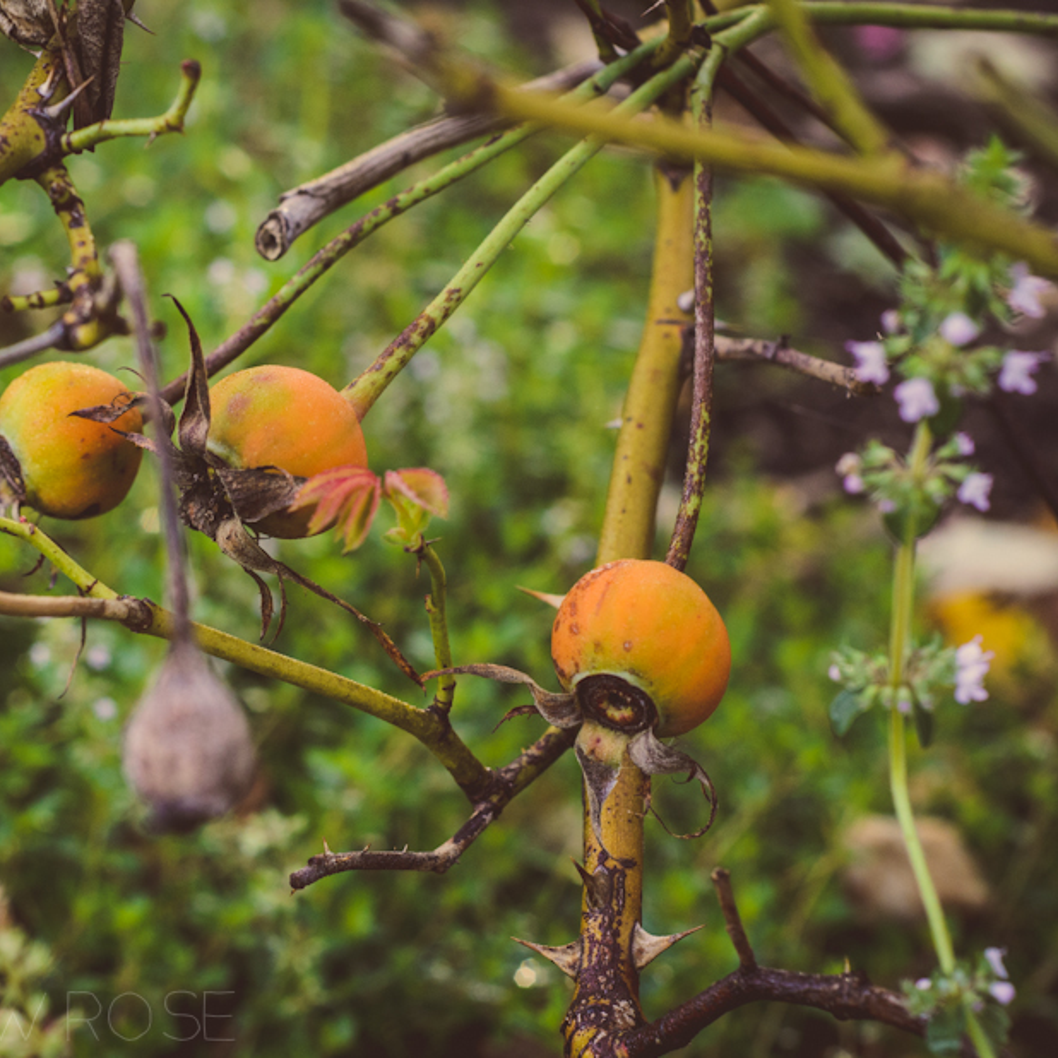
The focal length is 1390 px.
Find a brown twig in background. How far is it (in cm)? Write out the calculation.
Pixel: (701, 338)
Endpoints: (680, 569), (716, 45)
Apparent size = sqrt((716 - 680)^2 + (569 - 45)^2) = 525 px
Physical size: about 6.6 cm
Depth = focal length * physical size / apparent size = 1390 * 6.6 / 525 = 17.5 cm
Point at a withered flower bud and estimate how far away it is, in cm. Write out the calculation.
Pixel: (189, 743)
Endpoints: (185, 641), (190, 829)
Apparent size = sqrt((190 - 185)^2 + (829 - 641)^2) = 188 px
Physical size: about 1.8 cm
Depth = focal length * physical size / apparent size = 1390 * 1.8 / 188 = 13.3 cm
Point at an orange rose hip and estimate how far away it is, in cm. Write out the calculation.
Pixel: (67, 440)
Endpoints: (36, 367), (101, 512)
Apparent size = sqrt((101 - 36)^2 + (512 - 367)^2) = 159 px
Physical size: about 2.0 cm
Depth = focal length * physical size / apparent size = 1390 * 2.0 / 159 = 17.5 cm
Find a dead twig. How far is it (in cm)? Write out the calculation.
Pixel: (387, 166)
Endpoints: (254, 238), (596, 60)
Apparent size = sqrt((596 - 254)^2 + (238 - 60)^2) = 386 px
Physical size: about 5.3 cm
Depth = focal length * physical size / apparent size = 1390 * 5.3 / 386 = 19.1 cm
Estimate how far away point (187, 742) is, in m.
0.13
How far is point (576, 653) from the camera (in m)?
0.17
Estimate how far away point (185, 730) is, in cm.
13.0
